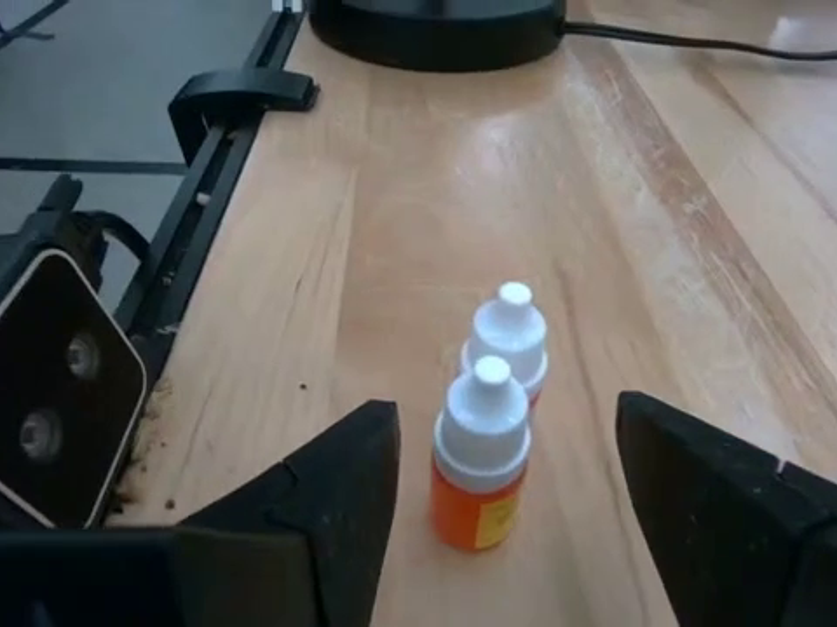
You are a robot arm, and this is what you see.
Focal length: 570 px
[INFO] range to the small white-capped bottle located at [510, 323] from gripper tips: 1.8 cm
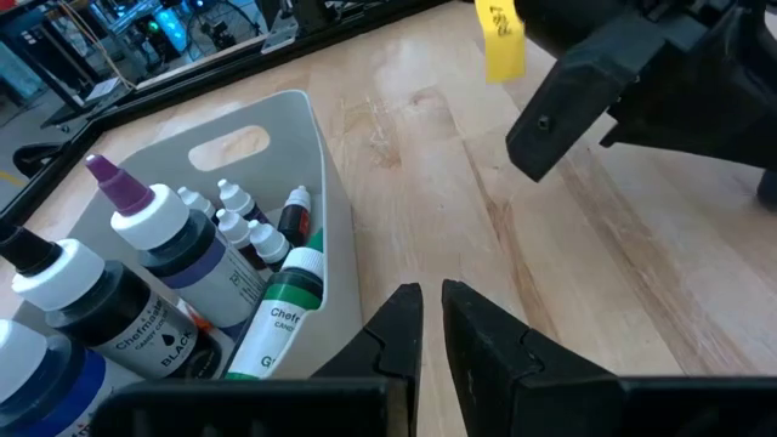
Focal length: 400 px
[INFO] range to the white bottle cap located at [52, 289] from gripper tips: 14.4 cm
